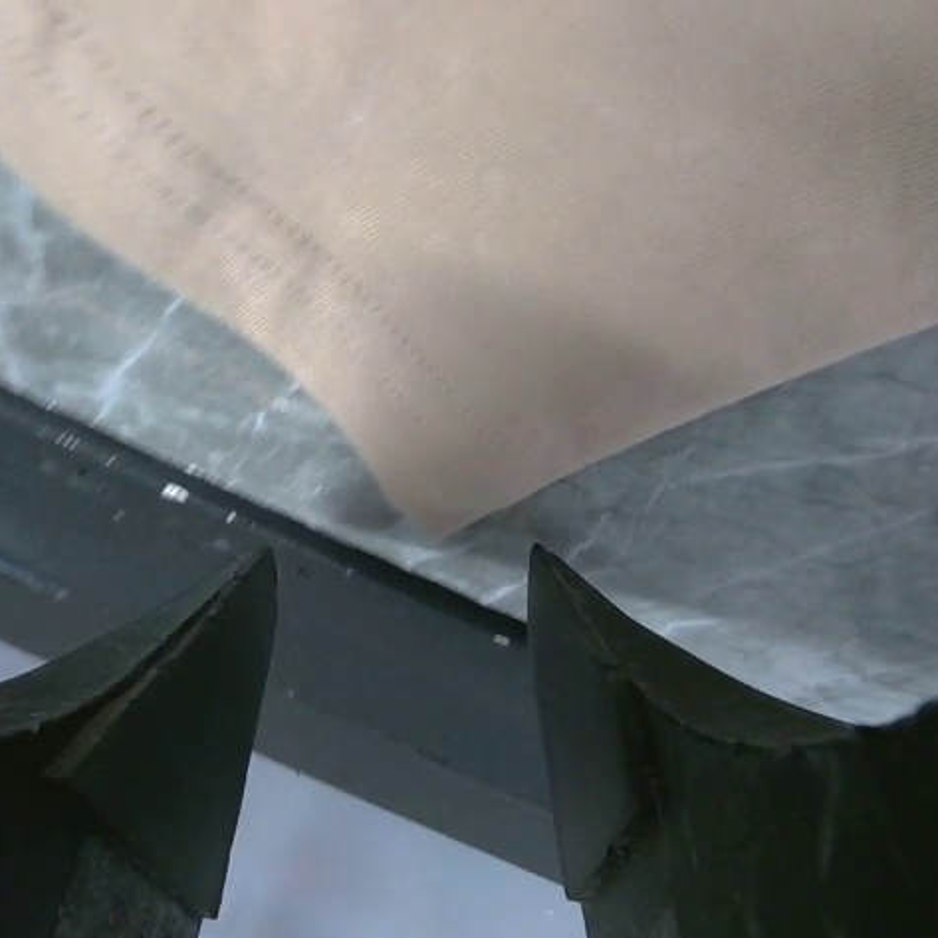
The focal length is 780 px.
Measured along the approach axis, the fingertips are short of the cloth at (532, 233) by 0.011 m.
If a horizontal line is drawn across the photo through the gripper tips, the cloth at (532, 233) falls above it.
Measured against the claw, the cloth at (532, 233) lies right.
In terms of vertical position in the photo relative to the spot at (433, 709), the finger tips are further up.
